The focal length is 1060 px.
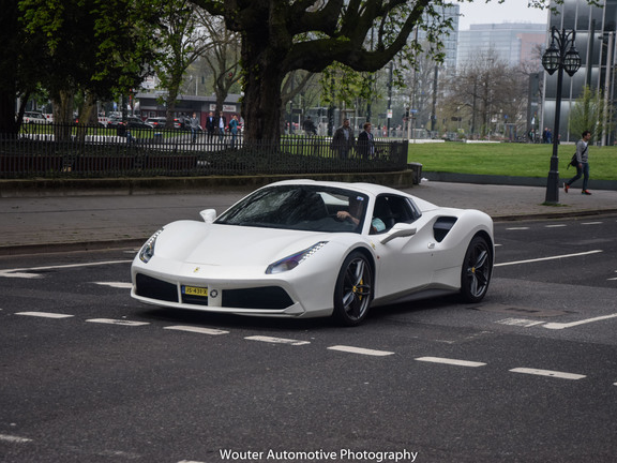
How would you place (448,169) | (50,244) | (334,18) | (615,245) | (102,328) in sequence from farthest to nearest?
(448,169), (334,18), (615,245), (50,244), (102,328)

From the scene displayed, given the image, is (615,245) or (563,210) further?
(563,210)

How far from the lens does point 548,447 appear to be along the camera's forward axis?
5529 millimetres

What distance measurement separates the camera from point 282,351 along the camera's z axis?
317 inches

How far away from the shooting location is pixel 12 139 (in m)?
22.9

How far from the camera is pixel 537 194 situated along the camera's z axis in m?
33.7

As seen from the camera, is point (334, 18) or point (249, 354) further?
point (334, 18)

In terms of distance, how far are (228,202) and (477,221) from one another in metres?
13.9

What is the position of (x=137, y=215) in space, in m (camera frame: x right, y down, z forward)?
(-3.27, -0.30, 20.24)

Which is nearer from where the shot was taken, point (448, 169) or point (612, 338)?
point (612, 338)

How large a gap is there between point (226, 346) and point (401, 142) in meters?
25.9

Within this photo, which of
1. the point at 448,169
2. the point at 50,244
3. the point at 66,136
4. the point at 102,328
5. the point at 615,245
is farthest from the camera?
the point at 448,169

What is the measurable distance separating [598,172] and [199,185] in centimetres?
2674

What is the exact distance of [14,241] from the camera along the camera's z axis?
49.7 ft

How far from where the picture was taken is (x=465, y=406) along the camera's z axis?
6.41m

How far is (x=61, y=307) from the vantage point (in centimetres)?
992

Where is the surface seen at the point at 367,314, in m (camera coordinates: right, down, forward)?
(0.57, 0.80, 10.20)

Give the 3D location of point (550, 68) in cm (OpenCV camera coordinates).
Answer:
(682, -461, 2978)

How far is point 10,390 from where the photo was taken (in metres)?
6.38

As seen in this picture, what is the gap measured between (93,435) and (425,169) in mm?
40519

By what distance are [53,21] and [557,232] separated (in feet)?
44.9

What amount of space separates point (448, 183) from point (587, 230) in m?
16.6

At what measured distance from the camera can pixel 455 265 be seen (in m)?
11.0
